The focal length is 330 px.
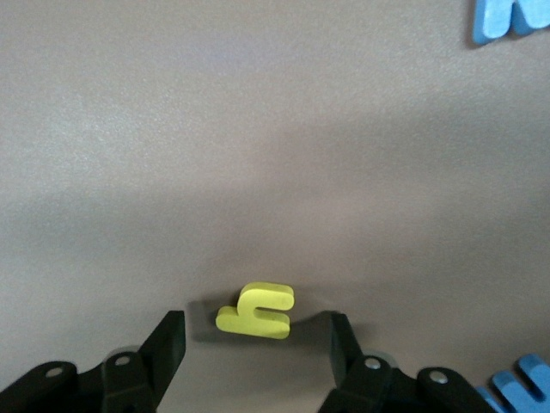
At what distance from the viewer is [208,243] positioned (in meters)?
0.15

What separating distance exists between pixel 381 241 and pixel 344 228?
17 mm

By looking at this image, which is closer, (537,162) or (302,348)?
(537,162)

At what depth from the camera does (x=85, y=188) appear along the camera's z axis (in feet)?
0.48

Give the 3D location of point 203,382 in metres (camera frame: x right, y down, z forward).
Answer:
(-0.037, 0.086, 0.165)

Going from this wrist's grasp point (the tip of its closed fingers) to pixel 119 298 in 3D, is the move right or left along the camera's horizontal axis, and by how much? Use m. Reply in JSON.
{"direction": "left", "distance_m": 0.065}

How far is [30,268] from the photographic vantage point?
15.8cm

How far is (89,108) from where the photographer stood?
139 millimetres

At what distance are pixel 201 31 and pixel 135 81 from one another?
34mm

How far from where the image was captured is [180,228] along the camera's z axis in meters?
0.15

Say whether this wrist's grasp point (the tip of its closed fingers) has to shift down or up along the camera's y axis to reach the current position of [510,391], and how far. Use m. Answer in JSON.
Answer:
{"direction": "down", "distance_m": 0.019}

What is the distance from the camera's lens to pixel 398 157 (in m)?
0.14

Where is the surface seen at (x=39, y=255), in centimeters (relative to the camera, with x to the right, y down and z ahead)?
(-11.2, 2.1, 15.6)

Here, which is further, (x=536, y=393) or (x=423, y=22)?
(x=536, y=393)

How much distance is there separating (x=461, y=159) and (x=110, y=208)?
0.498ft

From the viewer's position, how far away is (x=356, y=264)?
0.15 m

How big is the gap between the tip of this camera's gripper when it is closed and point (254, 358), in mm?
10

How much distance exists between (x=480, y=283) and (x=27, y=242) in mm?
207

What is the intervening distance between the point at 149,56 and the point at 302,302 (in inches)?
4.85

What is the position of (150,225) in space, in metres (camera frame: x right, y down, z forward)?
(-0.057, 0.007, 0.149)

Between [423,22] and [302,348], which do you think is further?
[302,348]

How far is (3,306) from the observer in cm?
16.3

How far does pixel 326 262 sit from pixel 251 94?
78mm

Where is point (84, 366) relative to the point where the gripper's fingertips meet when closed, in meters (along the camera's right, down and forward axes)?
(-0.088, 0.017, 0.003)

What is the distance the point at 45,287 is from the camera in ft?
0.52
